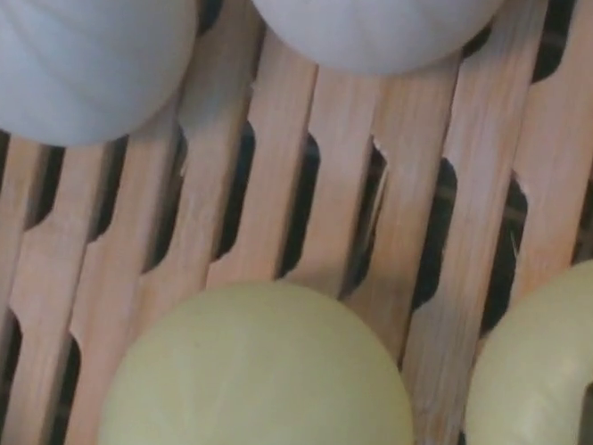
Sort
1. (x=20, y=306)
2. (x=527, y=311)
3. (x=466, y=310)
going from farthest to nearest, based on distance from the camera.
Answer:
(x=20, y=306) → (x=466, y=310) → (x=527, y=311)

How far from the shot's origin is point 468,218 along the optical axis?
0.153 meters

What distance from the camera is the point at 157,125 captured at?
0.556 feet

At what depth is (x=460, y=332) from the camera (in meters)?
0.151

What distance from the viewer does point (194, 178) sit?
167 mm

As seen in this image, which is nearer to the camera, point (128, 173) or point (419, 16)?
point (419, 16)

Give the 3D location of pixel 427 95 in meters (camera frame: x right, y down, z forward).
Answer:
(0.026, -0.025, 0.158)

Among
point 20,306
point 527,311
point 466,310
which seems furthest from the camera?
point 20,306

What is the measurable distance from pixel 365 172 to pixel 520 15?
4.1 centimetres

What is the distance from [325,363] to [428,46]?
0.187 ft

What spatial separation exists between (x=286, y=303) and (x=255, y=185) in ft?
0.112

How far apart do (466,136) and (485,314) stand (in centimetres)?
3.4

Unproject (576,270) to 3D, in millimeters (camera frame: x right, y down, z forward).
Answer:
(43, 7, 122)

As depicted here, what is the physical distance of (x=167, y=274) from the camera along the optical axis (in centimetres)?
16.7

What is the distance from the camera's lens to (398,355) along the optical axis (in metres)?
0.155

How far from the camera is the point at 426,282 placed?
6.08 inches

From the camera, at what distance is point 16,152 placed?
0.176 metres

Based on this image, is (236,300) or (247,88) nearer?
(236,300)

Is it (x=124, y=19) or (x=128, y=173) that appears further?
(x=128, y=173)

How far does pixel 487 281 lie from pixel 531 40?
0.046 meters

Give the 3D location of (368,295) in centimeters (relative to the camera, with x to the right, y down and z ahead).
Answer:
(1.4, 1.4, 15.7)

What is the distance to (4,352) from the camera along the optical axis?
0.174 m
